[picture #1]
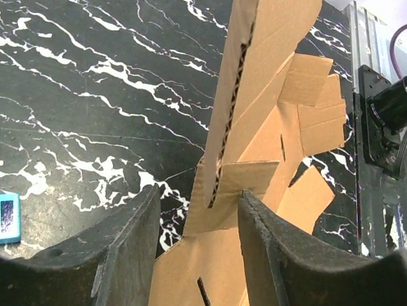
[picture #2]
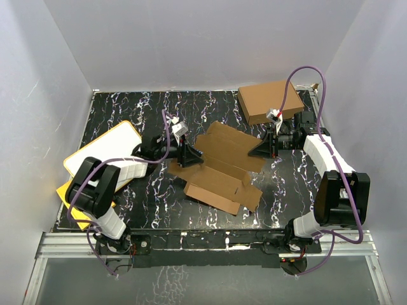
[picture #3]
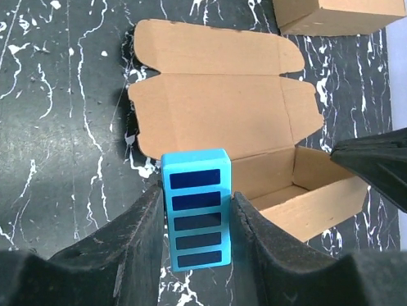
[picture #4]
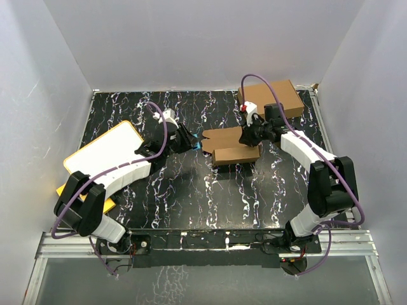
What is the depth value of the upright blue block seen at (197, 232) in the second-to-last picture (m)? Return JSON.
{"result_m": 0.148}
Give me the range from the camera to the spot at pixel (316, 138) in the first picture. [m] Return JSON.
{"result_m": 0.352}
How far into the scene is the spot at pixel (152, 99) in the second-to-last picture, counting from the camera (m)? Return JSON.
{"result_m": 0.277}
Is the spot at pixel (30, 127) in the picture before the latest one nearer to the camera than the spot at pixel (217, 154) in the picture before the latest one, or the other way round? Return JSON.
{"result": "spot at pixel (217, 154) in the picture before the latest one"}
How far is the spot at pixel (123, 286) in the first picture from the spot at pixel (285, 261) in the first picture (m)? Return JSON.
{"result_m": 0.044}
